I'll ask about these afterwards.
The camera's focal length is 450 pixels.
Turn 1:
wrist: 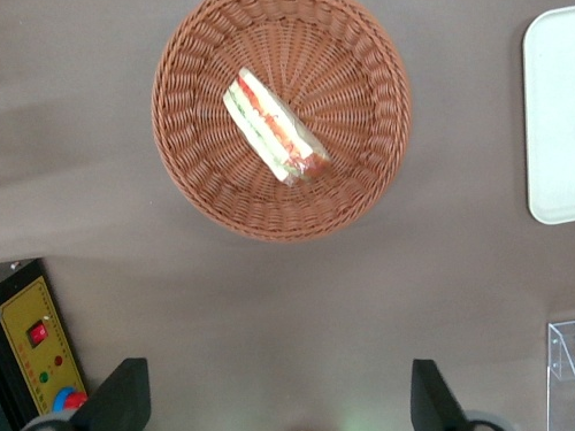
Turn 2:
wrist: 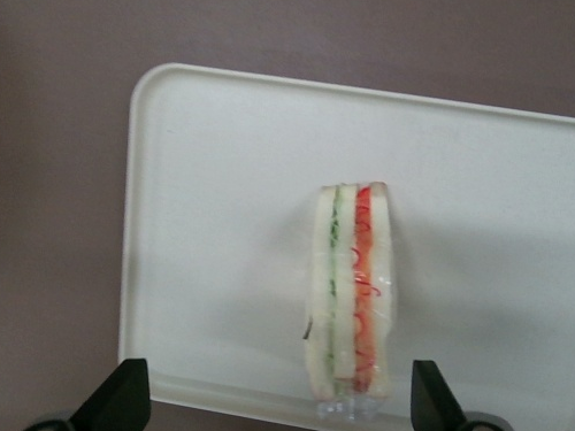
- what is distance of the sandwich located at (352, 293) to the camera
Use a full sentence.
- The sandwich located at (352, 293) appears at a camera distance of 27.8 centimeters.
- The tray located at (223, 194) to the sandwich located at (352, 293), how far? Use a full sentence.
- distance from the tray located at (223, 194) to the sandwich located at (352, 293) is roughly 12.8 centimeters
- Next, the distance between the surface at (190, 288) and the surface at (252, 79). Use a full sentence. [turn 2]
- The 3D distance between the surface at (190, 288) and the surface at (252, 79) comes to 16.9 centimeters.
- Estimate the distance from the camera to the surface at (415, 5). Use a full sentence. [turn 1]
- The surface at (415, 5) appears at a camera distance of 51.5 centimeters.
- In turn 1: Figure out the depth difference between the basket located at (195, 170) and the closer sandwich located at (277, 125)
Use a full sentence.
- The range offset of the basket located at (195, 170) beyond the sandwich located at (277, 125) is 8.5 centimeters.
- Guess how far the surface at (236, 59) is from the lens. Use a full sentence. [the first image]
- Relative to the camera, the surface at (236, 59) sits at a depth of 53.5 centimeters.
